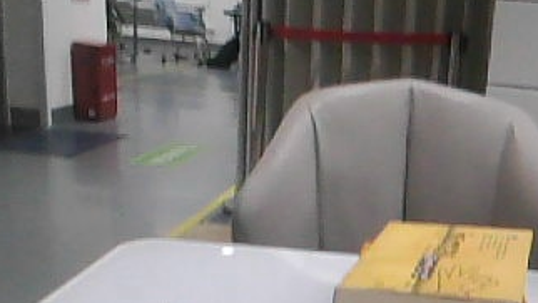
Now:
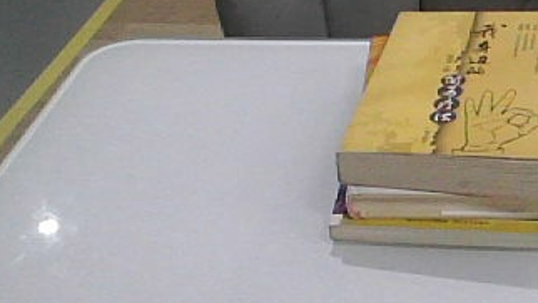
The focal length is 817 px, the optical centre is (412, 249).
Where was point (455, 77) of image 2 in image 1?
[432, 257]
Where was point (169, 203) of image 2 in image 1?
out of view
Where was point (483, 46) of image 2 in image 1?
[455, 243]
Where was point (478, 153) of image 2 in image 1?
[449, 295]
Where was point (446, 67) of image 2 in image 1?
[425, 252]
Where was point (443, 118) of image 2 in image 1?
[421, 277]
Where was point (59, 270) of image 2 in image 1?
out of view
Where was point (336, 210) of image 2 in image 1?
out of view
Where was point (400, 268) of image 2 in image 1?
out of view
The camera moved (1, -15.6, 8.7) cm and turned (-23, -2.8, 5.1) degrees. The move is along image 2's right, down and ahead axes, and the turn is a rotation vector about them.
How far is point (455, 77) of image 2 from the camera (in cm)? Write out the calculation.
Match in image 1: (432, 257)
Lens distortion: small
Without the rotation = (432, 257) rotated by (23, 2.8, -5.1) degrees = (461, -92)
Shift in y = -92 − 77 = -169 px
Pixels from centre = -92 − 249 = -341 px
Depth = (focal length × move down − pixels from centre × move ahead) ÷ shift = (817 × (-15.6) − (-341) × 8.7) ÷ (-169) = (-12745.2 − (-2966.7)) ÷ (-169) = -9778.5 ÷ (-169) = 57.9 cm
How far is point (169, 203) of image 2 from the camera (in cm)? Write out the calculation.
Match in image 1: out of view, so can't triangulate
Estimated depth ≈ 58.1 cm
